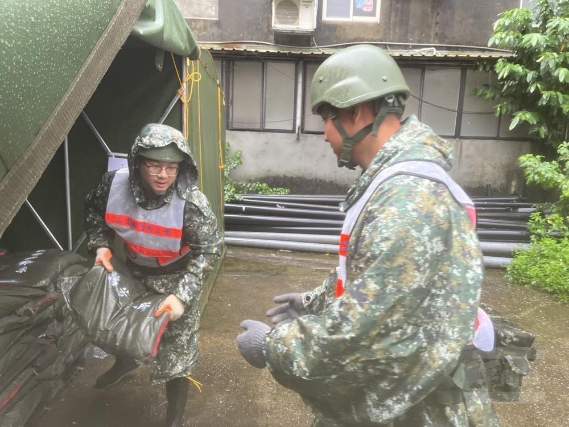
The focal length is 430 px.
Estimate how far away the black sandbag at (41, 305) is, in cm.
219.3
